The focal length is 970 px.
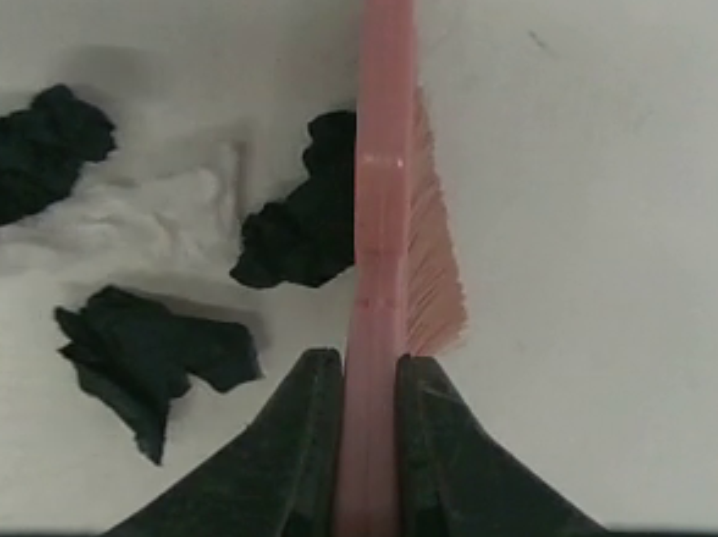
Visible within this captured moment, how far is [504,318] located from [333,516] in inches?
8.00

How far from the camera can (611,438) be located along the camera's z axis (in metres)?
0.331

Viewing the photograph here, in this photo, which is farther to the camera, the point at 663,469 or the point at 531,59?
the point at 663,469

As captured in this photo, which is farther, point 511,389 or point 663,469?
point 663,469

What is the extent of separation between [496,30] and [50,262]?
0.141 meters

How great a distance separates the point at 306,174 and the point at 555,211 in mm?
82

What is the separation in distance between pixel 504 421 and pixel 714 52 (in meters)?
0.137

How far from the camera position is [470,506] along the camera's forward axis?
0.282 feet

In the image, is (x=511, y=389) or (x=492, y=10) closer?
(x=492, y=10)

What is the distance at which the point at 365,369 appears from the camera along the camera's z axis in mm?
127

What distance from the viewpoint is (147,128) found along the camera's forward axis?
0.254 m

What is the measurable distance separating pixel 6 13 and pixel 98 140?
0.140 ft

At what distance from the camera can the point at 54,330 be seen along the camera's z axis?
0.260 meters

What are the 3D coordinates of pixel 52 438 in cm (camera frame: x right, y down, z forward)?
(-8.4, 4.7, 26.7)

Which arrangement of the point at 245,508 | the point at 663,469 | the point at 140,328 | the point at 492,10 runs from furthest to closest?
the point at 663,469, the point at 492,10, the point at 140,328, the point at 245,508

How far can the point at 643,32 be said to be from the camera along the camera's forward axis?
0.294 m

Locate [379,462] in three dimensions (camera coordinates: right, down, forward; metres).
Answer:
(0.003, 0.023, 0.116)

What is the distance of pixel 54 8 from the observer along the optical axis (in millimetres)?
239

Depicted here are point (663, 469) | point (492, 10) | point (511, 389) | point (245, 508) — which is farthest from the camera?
point (663, 469)

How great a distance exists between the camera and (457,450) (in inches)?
3.98

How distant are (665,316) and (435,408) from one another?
0.756ft

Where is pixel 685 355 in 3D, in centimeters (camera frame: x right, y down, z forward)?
(11.4, 3.0, 33.2)

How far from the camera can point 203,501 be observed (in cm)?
8.8
